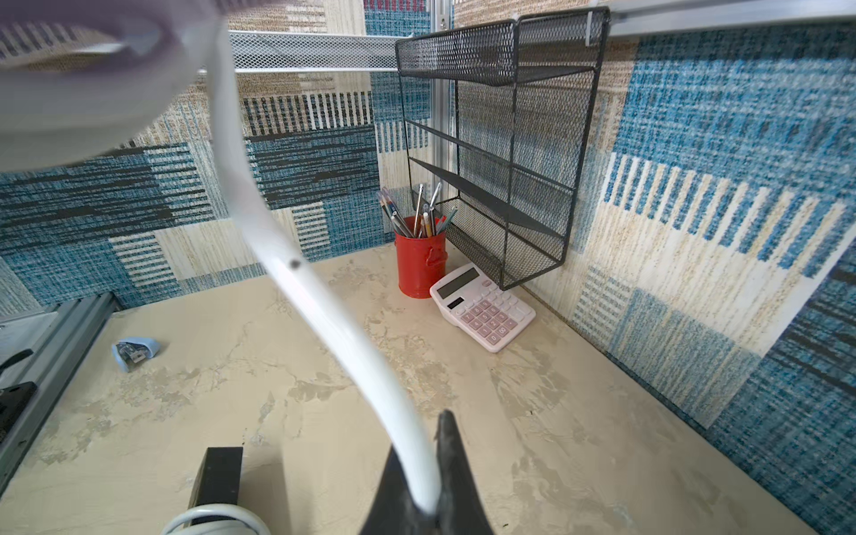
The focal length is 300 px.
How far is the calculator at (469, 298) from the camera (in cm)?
48.1
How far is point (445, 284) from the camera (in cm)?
52.1
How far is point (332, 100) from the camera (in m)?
0.620
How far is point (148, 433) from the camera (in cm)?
36.3
